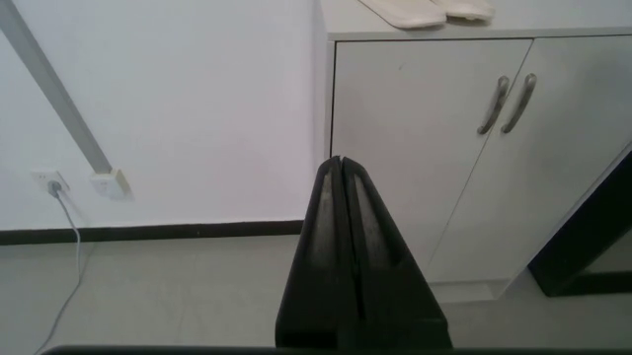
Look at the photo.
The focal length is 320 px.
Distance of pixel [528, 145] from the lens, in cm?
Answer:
Somewhere near 36.9 cm.
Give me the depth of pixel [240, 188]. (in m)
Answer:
Roughly 0.654 m from the viewpoint.
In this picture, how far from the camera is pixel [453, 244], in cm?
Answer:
Somewhere near 50.0 cm.
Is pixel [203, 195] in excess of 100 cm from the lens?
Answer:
Nope.
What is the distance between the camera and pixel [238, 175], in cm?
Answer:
I'd estimate 62.6 cm.
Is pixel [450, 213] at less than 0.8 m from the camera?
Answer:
Yep.
